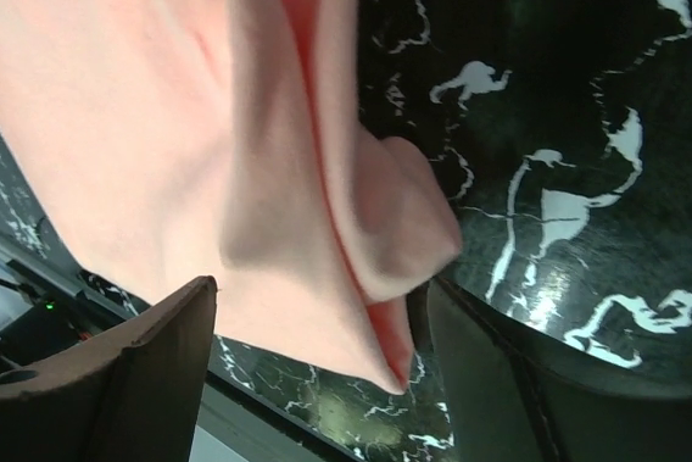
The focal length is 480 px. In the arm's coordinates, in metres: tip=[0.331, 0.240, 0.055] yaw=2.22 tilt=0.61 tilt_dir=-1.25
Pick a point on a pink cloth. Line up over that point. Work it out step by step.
Pink cloth: at (160, 72)
Where the gripper would land: (325, 282)
Gap right in the picture ~ -0.066 m
Gap up in the picture ~ 0.052 m
Picture right, in the arm's axes = (cos(yaw), sin(yaw)) = (cos(2.22), sin(2.22)) = (-0.605, 0.797)
Picture up, in the arm's axes = (-sin(yaw), cos(yaw)) = (-0.797, -0.605)
Move = gap right * picture right + gap up * picture up = -0.066 * (-0.605, 0.797) + 0.052 * (-0.797, -0.605) = (-0.002, -0.084) m
Target = tip + move = (0.331, 0.240) + (-0.002, -0.084) = (0.329, 0.156) m
Length of the move = sqrt((-0.002)**2 + (-0.084)**2) = 0.084 m
Lined up already (within 0.02 m)? 0.084 >= 0.02, so no
